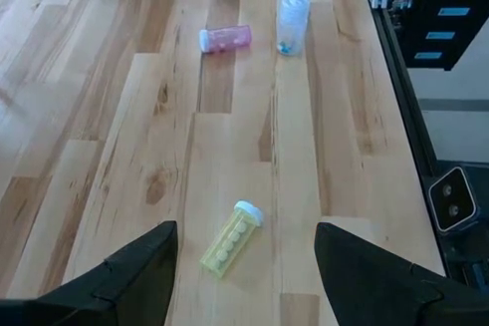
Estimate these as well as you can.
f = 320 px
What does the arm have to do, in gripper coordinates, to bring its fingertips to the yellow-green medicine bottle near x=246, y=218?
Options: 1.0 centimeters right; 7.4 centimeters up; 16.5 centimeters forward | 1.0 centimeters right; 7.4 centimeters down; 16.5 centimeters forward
1.0 centimeters right; 7.4 centimeters down; 16.5 centimeters forward
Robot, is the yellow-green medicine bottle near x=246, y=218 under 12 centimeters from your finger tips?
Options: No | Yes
No
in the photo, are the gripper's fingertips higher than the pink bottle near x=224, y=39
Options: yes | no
no
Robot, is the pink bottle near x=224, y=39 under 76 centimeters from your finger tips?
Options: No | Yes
Yes
